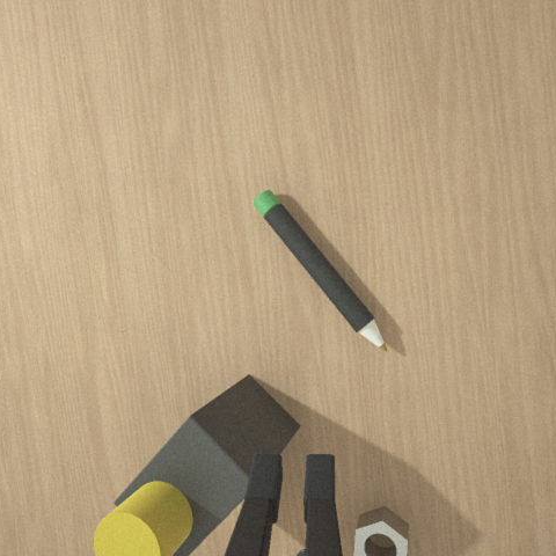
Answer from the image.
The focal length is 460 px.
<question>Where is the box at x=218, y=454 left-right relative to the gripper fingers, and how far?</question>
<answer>4.7 centimeters left</answer>
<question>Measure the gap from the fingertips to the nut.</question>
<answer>18.9 centimeters</answer>
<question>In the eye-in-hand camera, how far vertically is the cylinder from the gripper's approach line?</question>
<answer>8.9 centimeters down</answer>
